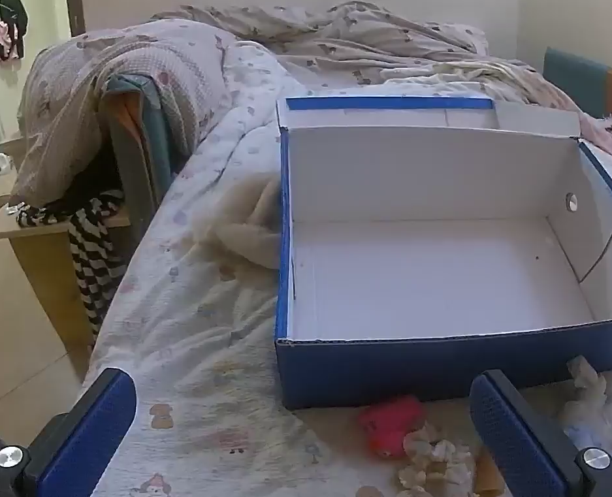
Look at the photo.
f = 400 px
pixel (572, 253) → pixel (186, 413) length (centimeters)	43.8
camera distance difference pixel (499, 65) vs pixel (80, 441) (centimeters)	100.9
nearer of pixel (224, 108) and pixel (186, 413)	pixel (186, 413)
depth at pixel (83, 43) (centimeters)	74.5
